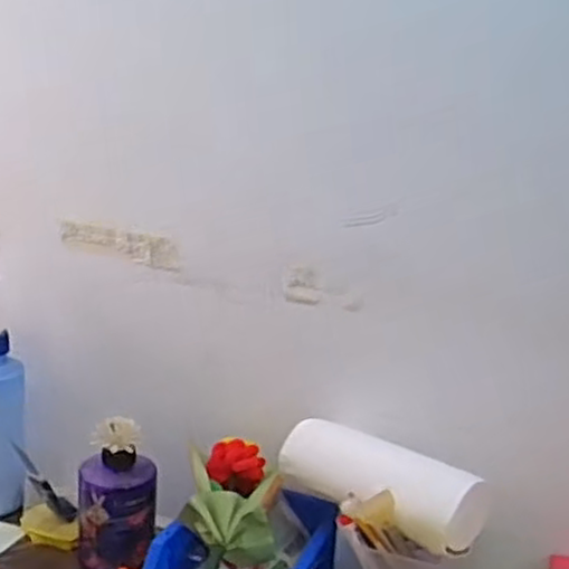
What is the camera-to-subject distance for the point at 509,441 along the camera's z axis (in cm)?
67.5

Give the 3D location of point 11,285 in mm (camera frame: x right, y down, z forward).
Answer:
(-266, 1, 814)

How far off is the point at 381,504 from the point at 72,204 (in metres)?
0.407

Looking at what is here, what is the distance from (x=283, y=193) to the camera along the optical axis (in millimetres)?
709

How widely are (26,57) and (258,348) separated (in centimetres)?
34.0

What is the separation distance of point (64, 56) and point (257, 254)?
0.835ft

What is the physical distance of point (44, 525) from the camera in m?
0.753

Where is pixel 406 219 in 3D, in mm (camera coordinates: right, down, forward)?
(98, -51, 677)

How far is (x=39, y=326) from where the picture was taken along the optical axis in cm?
81.0

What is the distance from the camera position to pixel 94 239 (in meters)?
0.767

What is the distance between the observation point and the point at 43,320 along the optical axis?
809 millimetres

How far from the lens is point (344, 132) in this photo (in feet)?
2.287

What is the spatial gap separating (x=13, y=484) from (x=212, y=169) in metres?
0.352

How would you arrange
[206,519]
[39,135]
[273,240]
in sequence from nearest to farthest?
[206,519]
[273,240]
[39,135]

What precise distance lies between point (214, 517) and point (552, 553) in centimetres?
27.6

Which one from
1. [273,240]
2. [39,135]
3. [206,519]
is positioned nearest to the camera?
[206,519]

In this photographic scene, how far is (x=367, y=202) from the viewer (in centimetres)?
68.9

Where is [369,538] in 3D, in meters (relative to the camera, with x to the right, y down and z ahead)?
(0.065, 0.193, 0.621)

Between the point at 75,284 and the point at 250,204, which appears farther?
the point at 75,284

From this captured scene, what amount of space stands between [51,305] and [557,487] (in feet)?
1.602

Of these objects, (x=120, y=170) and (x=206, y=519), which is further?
(x=120, y=170)

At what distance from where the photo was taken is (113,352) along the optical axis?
0.788m

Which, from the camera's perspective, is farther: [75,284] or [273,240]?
[75,284]
